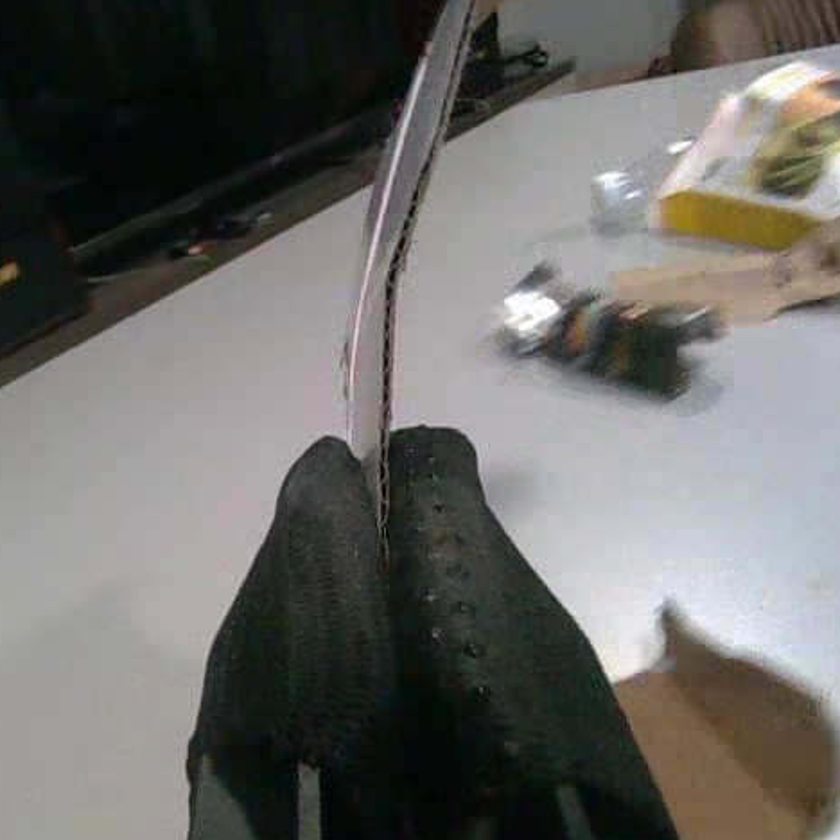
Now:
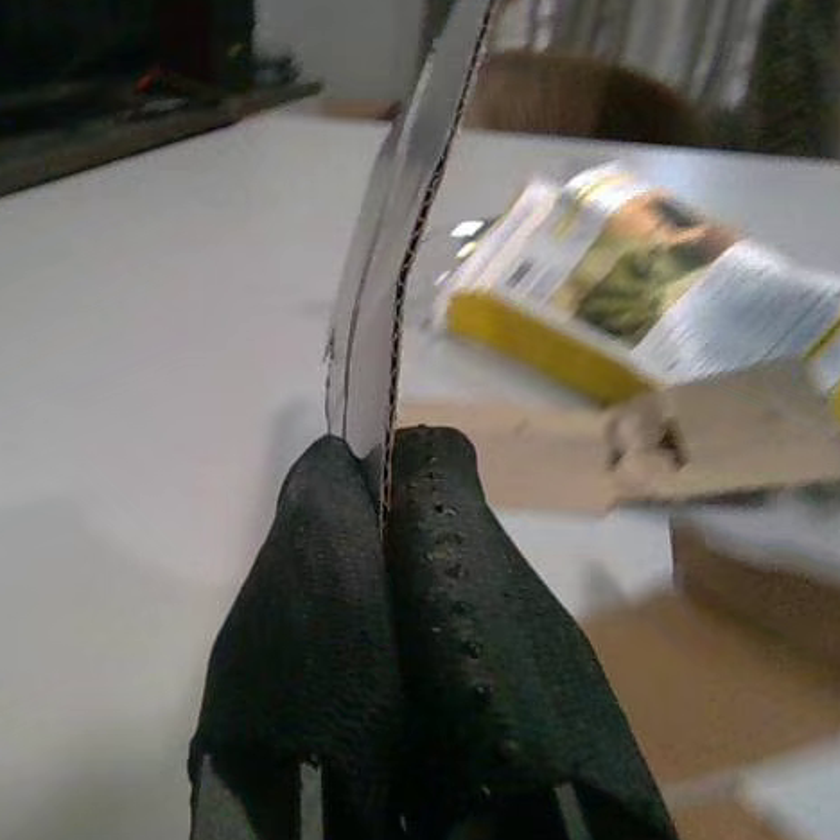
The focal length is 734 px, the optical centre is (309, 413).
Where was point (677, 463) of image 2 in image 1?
[837, 272]
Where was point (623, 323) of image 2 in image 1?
[796, 184]
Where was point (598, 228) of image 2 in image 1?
[773, 116]
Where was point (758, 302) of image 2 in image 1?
out of view
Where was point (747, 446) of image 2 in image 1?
out of view
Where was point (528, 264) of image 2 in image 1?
[720, 159]
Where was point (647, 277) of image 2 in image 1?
[813, 143]
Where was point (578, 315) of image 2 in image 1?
[759, 187]
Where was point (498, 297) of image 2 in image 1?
[695, 191]
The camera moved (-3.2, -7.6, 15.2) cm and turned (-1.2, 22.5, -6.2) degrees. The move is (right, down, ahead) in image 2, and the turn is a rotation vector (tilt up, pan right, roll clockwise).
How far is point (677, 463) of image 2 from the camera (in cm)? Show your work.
Same point in image 1: (837, 272)
Lens distortion: small
With the camera's turn undone = (837, 272) rotated by (1.2, -22.5, 6.2) degrees = (493, 315)
Shift in x = 493 - 677 = -184 px
Pixels from centre = 493 - 309 = 184 px
Depth = (focal length * move right - pixels from centre * move ahead) / shift = (734 * (-3.2) - 184 * 15.2) / (-184) = (-2348.8 - 2796.8) / (-184) = -5145.6 / (-184) = 28.0 cm
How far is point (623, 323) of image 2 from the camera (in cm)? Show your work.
Same point in image 1: (796, 184)
Lens distortion: small
With the camera's turn undone = (796, 184) rotated by (1.2, -22.5, 6.2) degrees = (473, 236)
Shift in x = 473 - 623 = -150 px
Pixels from centre = 473 - 309 = 164 px
Depth = (focal length * move right - pixels from centre * move ahead) / shift = (734 * (-3.2) - 164 * 15.2) / (-150) = (-2348.8 - 2492.8) / (-150) = -4841.6 / (-150) = 32.3 cm
